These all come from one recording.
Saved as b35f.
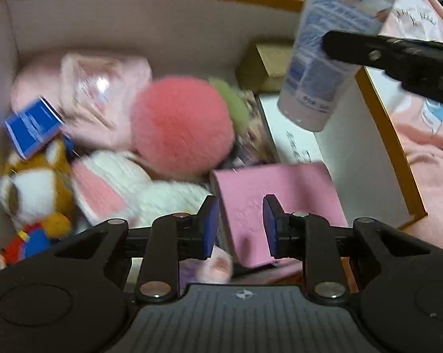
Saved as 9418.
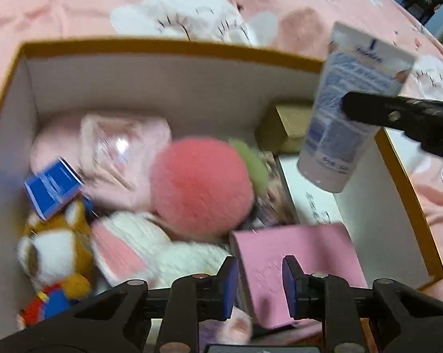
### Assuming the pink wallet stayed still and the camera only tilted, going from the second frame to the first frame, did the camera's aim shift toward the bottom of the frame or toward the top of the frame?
toward the bottom of the frame

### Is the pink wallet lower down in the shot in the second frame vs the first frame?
yes

